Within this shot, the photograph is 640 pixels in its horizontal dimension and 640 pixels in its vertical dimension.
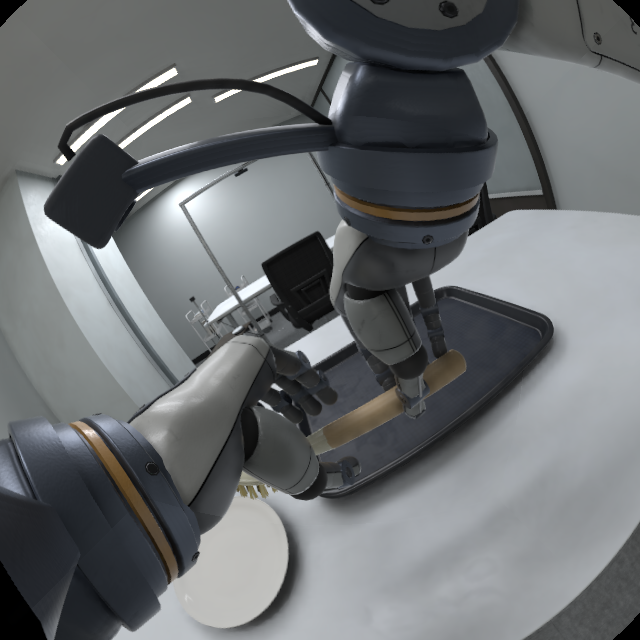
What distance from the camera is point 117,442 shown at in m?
0.047

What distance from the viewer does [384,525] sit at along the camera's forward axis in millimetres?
204

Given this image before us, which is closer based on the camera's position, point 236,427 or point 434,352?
point 236,427

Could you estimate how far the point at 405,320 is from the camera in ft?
0.408

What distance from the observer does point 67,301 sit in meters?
1.121

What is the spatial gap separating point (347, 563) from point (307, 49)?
3250 mm

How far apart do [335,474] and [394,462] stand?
159mm

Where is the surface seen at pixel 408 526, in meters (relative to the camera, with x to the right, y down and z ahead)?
(0.087, 0.203, 0.191)

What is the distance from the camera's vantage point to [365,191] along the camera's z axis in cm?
7.2

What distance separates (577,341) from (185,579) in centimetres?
61.9

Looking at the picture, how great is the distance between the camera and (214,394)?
0.277 ft

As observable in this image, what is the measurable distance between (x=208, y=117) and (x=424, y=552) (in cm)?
340.7

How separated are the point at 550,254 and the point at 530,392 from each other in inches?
15.80

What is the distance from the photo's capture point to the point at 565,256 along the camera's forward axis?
37.7 centimetres

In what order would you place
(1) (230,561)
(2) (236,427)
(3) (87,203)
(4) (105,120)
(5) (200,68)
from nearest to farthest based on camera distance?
(3) (87,203) < (2) (236,427) < (1) (230,561) < (4) (105,120) < (5) (200,68)

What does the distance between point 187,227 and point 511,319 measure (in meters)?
4.145

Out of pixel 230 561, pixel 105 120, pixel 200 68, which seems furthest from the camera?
pixel 200 68

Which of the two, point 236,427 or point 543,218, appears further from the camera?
point 543,218

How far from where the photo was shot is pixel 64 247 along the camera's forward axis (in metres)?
1.211

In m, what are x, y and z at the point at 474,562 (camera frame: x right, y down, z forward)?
(0.131, 0.206, 0.124)

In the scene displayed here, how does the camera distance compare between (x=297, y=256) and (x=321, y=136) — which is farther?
(x=297, y=256)

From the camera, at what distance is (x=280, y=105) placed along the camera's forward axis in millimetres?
2679

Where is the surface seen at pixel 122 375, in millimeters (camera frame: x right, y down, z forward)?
(-1337, 376, 1392)
